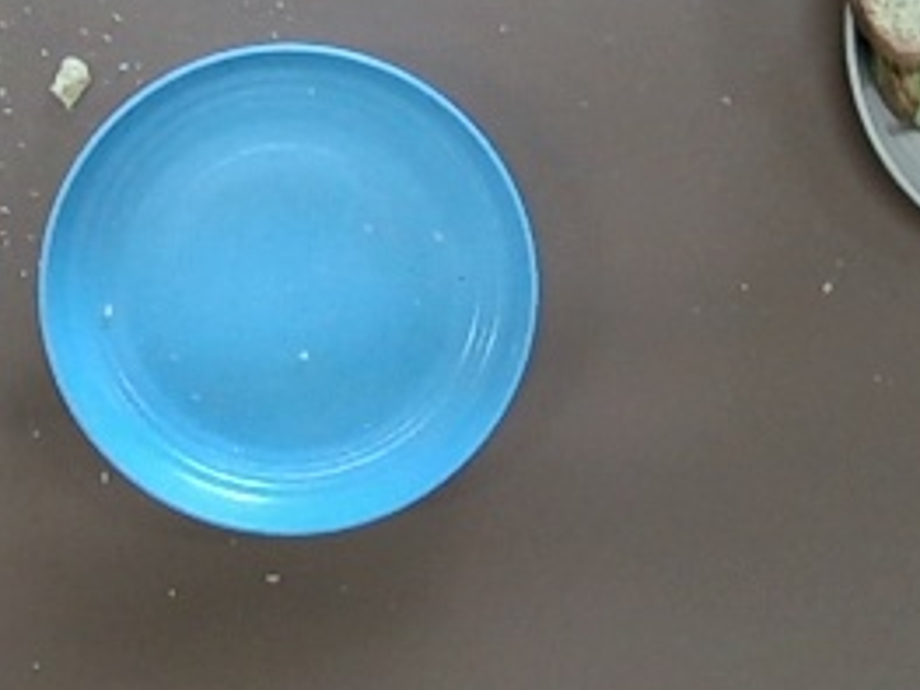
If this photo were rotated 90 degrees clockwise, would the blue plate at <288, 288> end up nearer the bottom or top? top
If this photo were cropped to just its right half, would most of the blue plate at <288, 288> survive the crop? no
